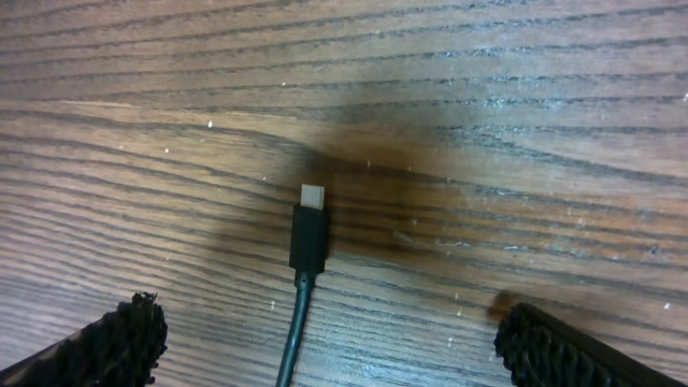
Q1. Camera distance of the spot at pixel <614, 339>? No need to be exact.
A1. 10 centimeters

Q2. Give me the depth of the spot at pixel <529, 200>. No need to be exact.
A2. 10 centimeters

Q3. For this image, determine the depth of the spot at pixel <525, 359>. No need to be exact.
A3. 9 centimeters

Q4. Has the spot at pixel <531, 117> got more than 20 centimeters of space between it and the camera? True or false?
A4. False

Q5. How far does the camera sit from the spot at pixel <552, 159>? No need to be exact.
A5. 10 centimeters

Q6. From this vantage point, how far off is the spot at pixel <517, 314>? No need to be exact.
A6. 9 centimeters

